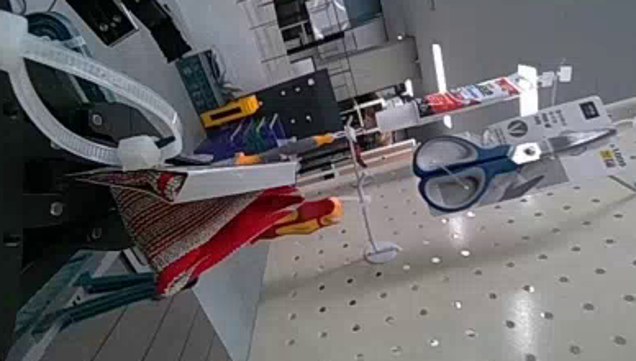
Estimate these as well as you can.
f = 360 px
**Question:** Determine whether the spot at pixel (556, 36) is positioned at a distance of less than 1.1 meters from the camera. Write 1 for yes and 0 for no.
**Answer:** 0

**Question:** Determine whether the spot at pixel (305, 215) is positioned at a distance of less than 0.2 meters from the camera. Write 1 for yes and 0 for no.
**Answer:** 0

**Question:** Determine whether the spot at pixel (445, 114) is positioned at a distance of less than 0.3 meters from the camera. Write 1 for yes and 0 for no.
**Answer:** 0

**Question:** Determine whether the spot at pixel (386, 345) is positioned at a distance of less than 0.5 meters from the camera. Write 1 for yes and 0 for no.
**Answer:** 1

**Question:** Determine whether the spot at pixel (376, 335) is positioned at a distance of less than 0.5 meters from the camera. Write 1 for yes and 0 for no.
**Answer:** 1

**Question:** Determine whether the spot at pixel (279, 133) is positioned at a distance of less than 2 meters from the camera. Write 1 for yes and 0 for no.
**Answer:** 0

